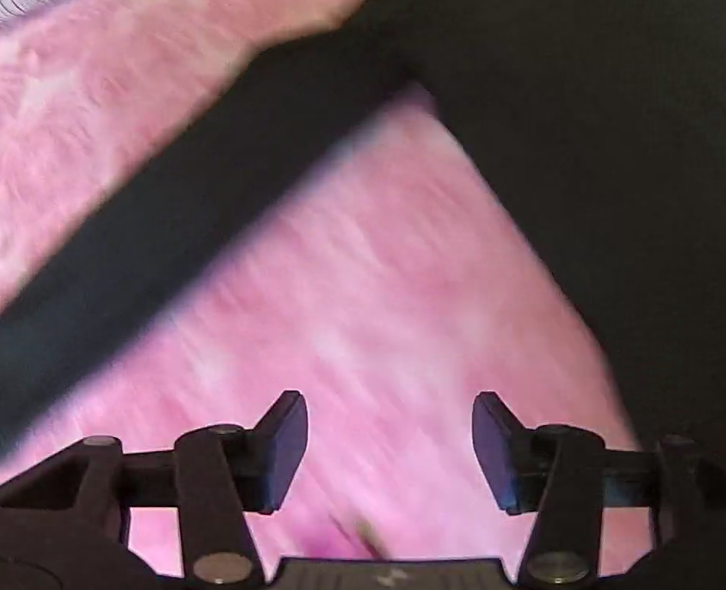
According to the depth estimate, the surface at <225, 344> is 0.322 metres from the camera.
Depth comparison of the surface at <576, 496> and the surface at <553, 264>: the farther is the surface at <553, 264>.
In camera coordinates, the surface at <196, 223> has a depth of 0.359 metres.
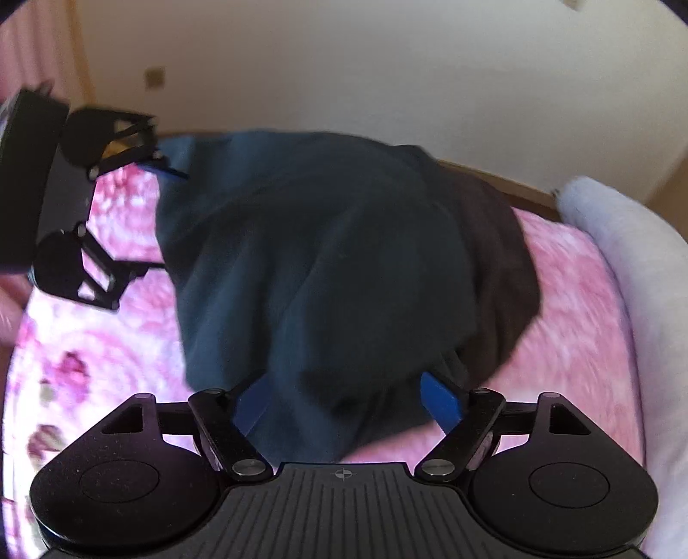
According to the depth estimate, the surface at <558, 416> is 0.071 metres from the camera.
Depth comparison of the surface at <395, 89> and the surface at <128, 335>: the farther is the surface at <395, 89>.
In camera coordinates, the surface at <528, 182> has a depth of 1.121 metres.
